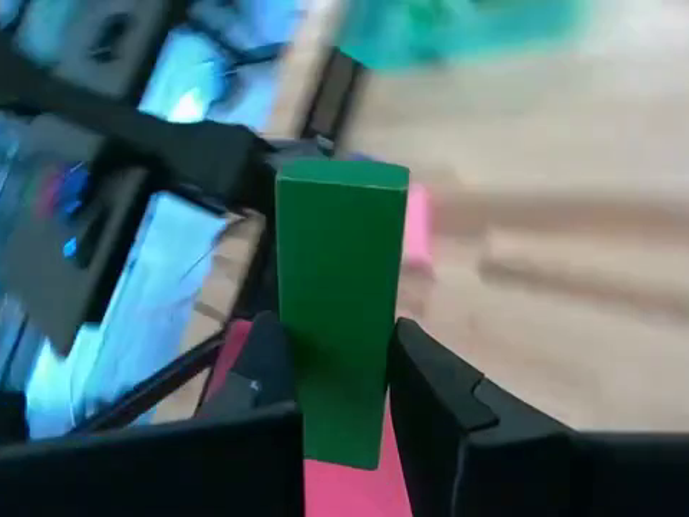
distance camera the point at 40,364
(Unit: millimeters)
Depth: 2828 millimeters.
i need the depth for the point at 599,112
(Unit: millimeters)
It's roughly 389 millimeters from the lens.
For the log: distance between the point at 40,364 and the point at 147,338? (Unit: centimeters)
Estimated: 105 centimeters.
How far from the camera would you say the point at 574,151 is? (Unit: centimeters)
That's 39 centimeters.
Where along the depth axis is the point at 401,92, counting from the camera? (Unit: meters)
The camera is 0.54 meters from the point at 401,92.
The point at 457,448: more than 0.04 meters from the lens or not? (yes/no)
yes
